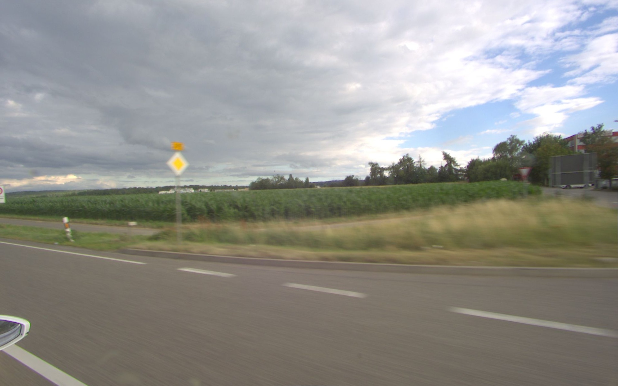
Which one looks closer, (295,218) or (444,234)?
(444,234)

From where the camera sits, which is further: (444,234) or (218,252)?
(444,234)

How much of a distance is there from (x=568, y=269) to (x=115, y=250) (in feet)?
39.1

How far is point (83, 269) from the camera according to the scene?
7.32 metres

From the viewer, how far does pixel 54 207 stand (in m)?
32.9

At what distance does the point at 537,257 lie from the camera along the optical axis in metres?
7.32

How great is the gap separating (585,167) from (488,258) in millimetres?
19797

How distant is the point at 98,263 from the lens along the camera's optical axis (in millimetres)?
8036

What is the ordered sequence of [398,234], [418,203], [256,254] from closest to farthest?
[256,254] → [398,234] → [418,203]

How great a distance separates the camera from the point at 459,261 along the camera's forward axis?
689cm

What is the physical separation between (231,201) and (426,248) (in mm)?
16896

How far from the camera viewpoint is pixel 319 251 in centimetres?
865

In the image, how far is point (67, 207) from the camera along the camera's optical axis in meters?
31.4

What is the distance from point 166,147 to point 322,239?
5.82m

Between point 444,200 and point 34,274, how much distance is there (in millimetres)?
27041

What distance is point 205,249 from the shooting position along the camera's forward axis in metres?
8.88

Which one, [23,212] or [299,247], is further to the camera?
[23,212]

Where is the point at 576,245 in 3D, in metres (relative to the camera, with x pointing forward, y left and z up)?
(8.55, -7.24, -1.22)

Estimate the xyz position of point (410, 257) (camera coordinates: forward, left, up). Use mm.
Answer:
(7200, -2303, -1291)

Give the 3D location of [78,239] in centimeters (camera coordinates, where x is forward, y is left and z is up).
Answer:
(1226, 895, -151)

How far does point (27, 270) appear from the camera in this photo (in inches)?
288

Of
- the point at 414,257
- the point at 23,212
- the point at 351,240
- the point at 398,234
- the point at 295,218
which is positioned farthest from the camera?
the point at 23,212

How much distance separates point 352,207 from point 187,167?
49.7 feet
